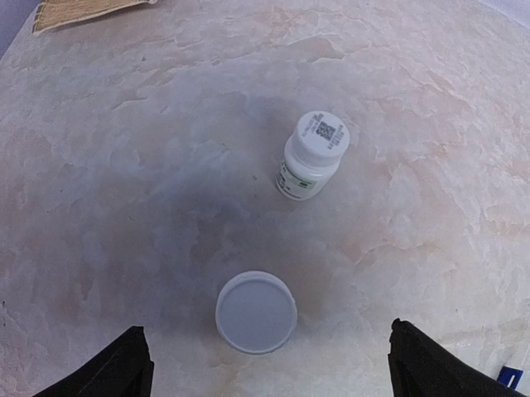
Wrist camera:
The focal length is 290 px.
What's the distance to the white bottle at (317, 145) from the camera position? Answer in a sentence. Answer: Seen from the camera, the white bottle at (317, 145) lies at a depth of 12.6 centimeters.
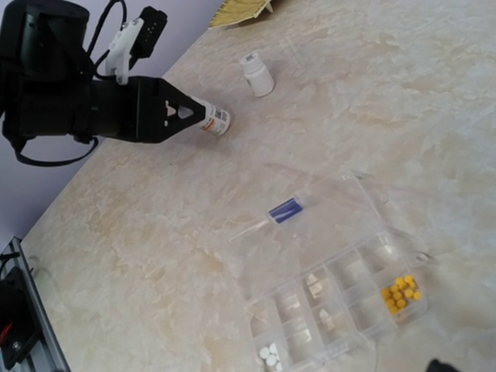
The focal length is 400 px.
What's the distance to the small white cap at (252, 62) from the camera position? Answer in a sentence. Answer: Seen from the camera, the small white cap at (252, 62) lies at a depth of 45.8 centimeters.
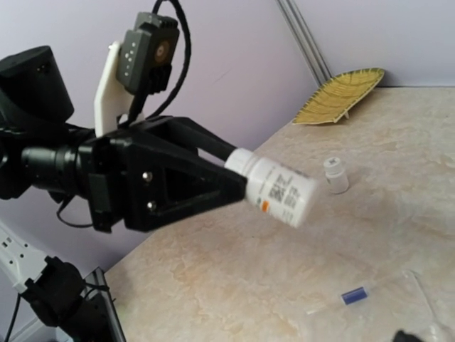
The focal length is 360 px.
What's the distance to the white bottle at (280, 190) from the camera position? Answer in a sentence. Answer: Seen from the camera, the white bottle at (280, 190) lies at a depth of 21.7 centimeters.
